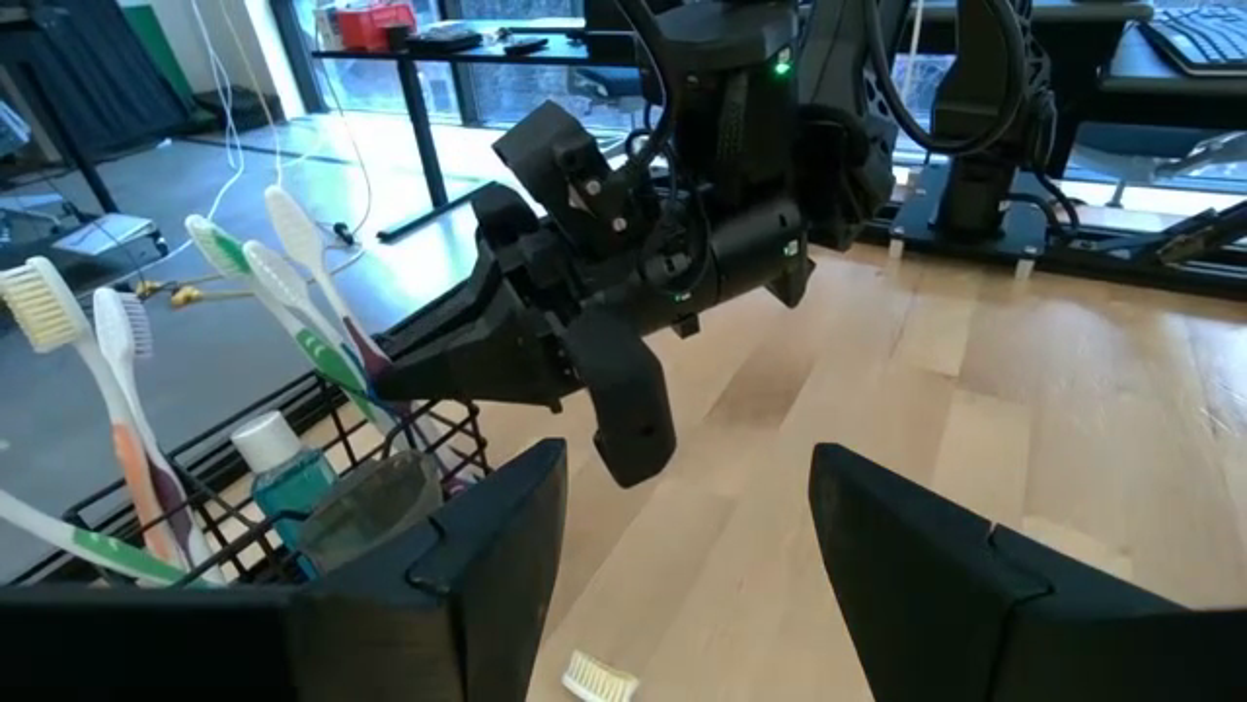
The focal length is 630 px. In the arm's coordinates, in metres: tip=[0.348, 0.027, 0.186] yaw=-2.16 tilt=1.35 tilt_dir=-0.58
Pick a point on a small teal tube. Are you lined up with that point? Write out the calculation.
Small teal tube: at (287, 465)
Going straight down, the gripper lands: below the picture
Offset right in the picture ≈ -0.179 m
Offset up in the picture ≈ 0.143 m
Picture right, in the arm's axes = (cos(yaw), sin(yaw)) = (cos(-2.16), sin(-2.16)) = (-0.556, -0.831)
Picture up, in the arm's axes = (-sin(yaw), cos(yaw)) = (0.831, -0.556)
Move = offset right × picture right + offset up × picture up = -0.179 × (-0.556, -0.831) + 0.143 × (0.831, -0.556) = (0.218, 0.069) m
Target = tip + move = (0.348, 0.027) + (0.218, 0.069) = (0.566, 0.096) m
Distance to move = √(0.218² + 0.069²) = 0.229 m
Lined up (within 0.02 m)? 0.229 ≥ 0.02, so no
